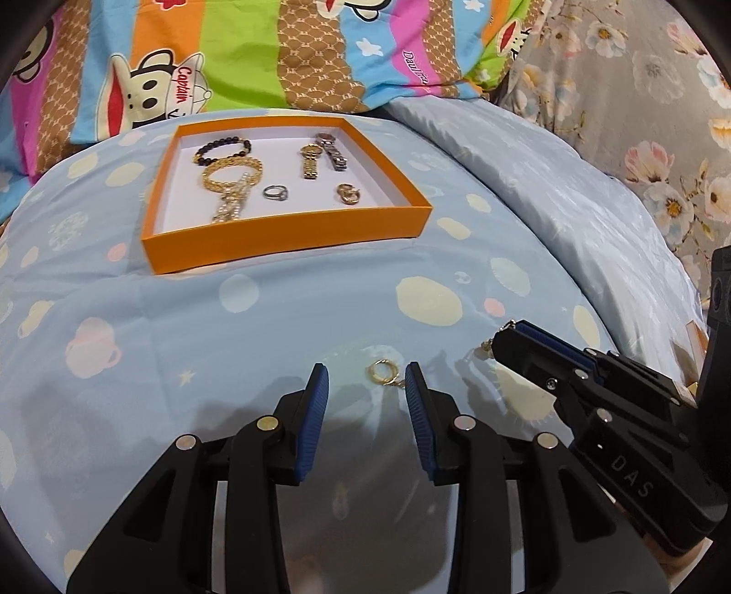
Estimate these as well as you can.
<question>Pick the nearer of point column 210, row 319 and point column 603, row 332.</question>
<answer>Point column 210, row 319</answer>
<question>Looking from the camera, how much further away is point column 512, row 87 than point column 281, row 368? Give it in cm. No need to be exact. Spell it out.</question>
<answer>Sixty-four centimetres</answer>
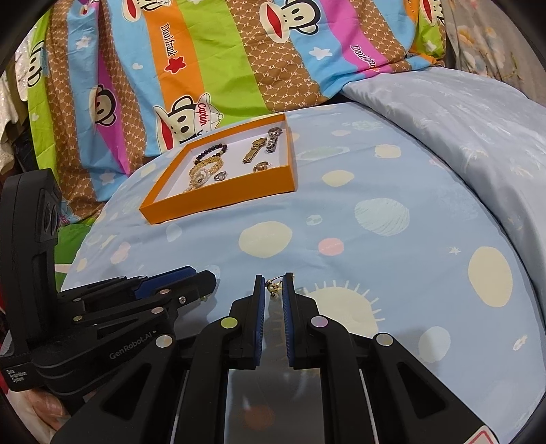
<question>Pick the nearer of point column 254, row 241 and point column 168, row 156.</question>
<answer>Point column 254, row 241</answer>
